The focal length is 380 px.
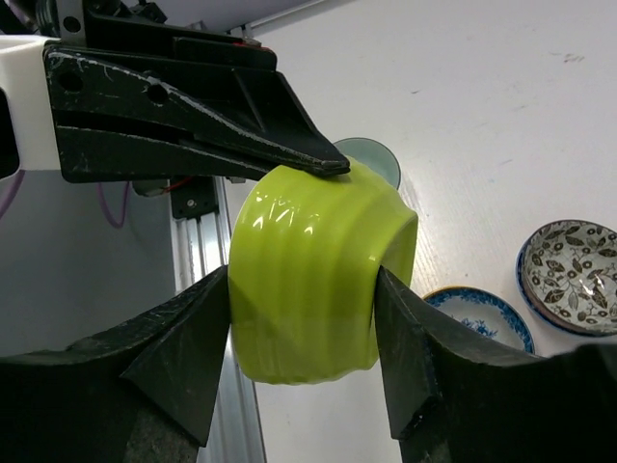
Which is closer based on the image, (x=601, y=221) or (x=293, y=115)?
(x=293, y=115)

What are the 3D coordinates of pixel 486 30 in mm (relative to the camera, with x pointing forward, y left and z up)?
(565, -257, 300)

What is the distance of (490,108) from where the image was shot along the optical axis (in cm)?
51.8

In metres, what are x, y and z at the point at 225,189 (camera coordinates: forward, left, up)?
(0.564, 0.135, 0.060)

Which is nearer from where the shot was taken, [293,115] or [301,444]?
[293,115]

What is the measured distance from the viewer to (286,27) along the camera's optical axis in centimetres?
65.9

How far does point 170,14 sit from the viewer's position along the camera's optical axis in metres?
0.678

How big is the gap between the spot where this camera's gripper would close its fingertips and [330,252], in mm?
27

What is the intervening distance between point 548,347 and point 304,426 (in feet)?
0.925

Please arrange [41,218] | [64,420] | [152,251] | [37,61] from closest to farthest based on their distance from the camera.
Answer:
[64,420] < [37,61] < [152,251] < [41,218]

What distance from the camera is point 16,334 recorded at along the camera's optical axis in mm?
548

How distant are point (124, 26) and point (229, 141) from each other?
7.7cm

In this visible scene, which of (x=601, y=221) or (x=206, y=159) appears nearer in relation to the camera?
(x=206, y=159)

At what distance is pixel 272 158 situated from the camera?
0.150 m

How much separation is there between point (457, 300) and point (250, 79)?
316 mm

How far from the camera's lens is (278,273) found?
0.422 feet

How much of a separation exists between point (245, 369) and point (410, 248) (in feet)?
0.298

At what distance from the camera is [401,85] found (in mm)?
562

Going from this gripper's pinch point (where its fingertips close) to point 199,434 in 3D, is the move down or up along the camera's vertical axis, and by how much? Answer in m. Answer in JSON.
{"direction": "down", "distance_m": 0.039}

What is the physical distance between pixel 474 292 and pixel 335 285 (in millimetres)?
301

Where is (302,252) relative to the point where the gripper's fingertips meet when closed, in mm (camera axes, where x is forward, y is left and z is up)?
(-22, -1, 11)

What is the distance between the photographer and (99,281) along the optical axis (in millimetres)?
549

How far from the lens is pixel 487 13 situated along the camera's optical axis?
1.886ft

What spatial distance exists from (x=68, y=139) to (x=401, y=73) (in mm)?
513

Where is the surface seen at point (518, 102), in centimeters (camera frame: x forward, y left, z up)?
(51.3, -27.6, 17.3)

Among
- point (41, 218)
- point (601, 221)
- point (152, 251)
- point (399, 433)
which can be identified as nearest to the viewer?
point (399, 433)

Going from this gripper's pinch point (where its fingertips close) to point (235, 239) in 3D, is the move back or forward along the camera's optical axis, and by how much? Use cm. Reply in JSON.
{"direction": "back", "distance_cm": 1.8}
